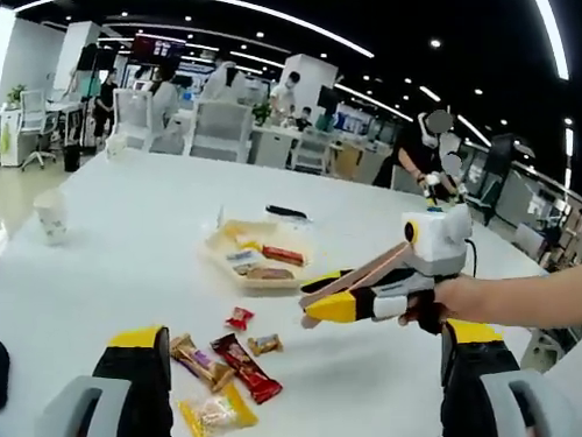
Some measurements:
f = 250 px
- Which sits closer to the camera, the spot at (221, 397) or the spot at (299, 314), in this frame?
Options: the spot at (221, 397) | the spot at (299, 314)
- the spot at (221, 397)
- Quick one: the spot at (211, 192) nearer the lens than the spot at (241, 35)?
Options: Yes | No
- Yes
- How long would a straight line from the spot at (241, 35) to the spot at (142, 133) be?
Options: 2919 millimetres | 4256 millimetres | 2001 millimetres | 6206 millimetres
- 4256 millimetres
